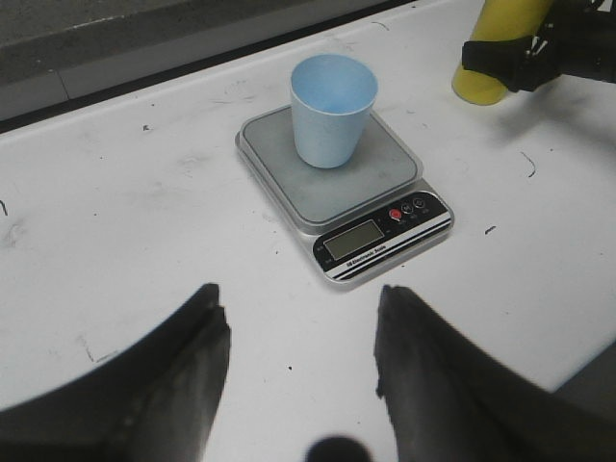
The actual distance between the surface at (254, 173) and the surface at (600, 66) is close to 33.7 cm.
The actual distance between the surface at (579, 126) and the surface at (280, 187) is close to 38.0 cm.
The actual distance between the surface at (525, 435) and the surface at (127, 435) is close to 5.3 cm.
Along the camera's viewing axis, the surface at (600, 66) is 43.9 cm out.
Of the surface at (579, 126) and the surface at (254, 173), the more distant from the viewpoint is the surface at (579, 126).
